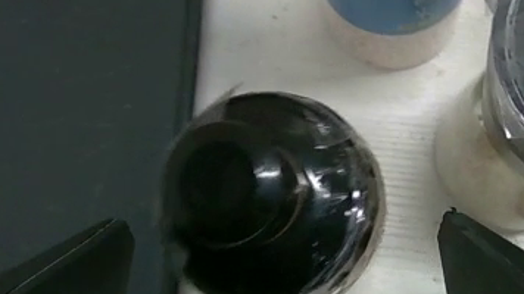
Question: Give me the side offset to the black domed lid located at (273, 187), measured from the fingertips. (Unit: cm) Leave out the unit. Count right as positive.
Answer: -0.1

